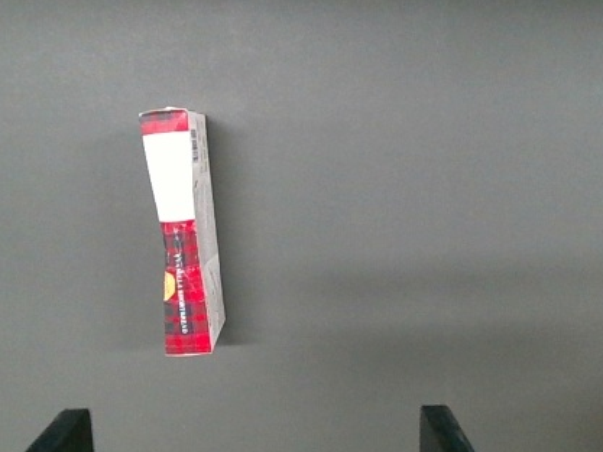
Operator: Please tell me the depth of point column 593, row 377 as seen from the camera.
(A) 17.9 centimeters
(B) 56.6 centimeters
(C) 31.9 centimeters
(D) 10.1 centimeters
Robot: B
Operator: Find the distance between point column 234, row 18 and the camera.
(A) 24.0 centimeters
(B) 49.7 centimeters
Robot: B
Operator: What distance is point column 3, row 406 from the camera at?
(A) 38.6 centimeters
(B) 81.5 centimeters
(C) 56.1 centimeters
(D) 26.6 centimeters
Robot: C
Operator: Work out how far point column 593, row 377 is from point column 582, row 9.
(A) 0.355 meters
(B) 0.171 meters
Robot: A
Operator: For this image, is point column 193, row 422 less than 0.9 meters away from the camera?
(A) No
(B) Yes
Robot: B
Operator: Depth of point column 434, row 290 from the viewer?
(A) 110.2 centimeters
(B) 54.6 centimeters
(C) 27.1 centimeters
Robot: B
